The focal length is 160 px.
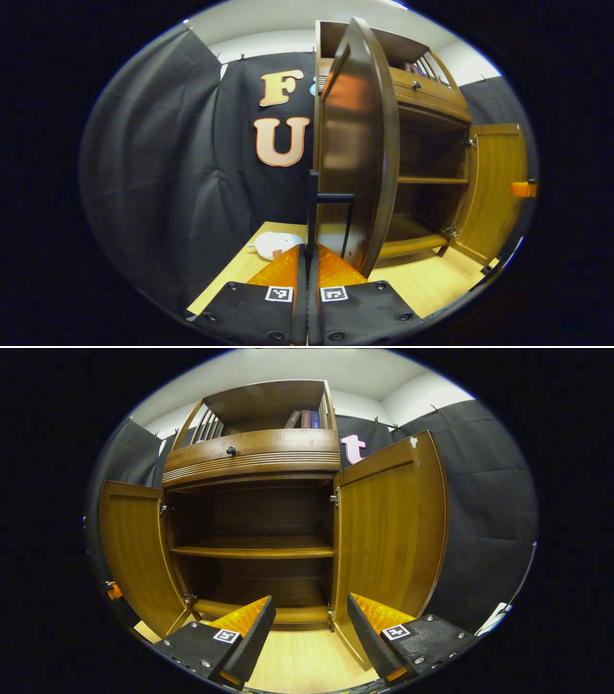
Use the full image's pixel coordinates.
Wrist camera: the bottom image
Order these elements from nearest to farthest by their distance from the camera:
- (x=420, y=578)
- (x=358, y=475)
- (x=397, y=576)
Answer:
(x=420, y=578) < (x=397, y=576) < (x=358, y=475)

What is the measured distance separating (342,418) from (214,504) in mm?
1249

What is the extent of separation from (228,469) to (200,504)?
39.8cm

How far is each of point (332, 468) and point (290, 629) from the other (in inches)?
27.45

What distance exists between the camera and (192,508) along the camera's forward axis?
1.767ft

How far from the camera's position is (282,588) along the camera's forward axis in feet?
2.313

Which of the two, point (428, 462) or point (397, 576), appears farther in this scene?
point (397, 576)

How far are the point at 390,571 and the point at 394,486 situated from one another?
0.134m

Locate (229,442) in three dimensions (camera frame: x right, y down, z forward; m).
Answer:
(-0.233, -0.274, 0.350)

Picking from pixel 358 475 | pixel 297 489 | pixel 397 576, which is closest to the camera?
pixel 397 576

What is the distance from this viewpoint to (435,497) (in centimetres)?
11.3

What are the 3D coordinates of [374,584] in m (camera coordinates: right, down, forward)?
(0.113, 0.116, 0.226)

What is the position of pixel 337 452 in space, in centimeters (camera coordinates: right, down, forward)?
(8.0, -23.1, 38.3)

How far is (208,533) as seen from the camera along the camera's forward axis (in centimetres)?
68.1

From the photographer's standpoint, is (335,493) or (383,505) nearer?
(383,505)

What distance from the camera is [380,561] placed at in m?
0.215

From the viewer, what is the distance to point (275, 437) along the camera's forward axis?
0.362 m

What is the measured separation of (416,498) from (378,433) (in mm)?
1348

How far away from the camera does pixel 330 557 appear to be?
1.669ft

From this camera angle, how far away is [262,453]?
1.189 ft

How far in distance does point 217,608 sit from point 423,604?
66.4cm

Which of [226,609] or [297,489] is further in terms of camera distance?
[297,489]

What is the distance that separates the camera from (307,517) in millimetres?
807
